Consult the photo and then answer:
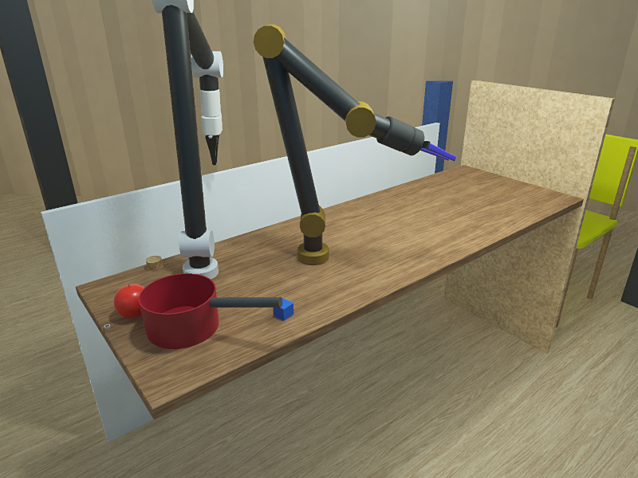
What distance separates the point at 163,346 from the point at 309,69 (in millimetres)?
717

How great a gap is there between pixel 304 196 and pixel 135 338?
0.554m

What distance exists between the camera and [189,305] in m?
1.197

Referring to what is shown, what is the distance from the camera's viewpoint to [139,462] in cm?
165.9

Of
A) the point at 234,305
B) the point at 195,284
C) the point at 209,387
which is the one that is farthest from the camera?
the point at 195,284

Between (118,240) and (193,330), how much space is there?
0.606 m

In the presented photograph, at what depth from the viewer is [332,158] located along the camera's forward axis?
1.936 metres

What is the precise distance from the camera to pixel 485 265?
227.8cm

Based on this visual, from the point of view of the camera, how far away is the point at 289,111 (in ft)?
3.957

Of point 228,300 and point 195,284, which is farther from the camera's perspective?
point 195,284

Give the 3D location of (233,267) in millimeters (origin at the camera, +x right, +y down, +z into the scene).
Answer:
(-246, 81, 1378)

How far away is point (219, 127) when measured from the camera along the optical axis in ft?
4.859

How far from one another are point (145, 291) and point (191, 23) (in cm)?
66.2

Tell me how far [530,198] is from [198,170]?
49.99 inches

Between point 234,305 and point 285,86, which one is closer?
point 234,305

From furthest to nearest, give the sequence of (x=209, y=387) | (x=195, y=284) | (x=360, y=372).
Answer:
1. (x=360, y=372)
2. (x=195, y=284)
3. (x=209, y=387)

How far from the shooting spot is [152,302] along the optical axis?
3.723ft

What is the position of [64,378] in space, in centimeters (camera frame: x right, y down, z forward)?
(-108.0, 59.3, 203.2)

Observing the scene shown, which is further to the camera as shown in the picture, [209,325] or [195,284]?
[195,284]

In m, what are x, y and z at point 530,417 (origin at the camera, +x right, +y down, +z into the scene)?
(0.805, 0.680, 1.821)

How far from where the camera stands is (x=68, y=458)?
5.498 feet

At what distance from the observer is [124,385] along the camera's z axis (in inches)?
66.79

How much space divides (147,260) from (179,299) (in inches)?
9.54
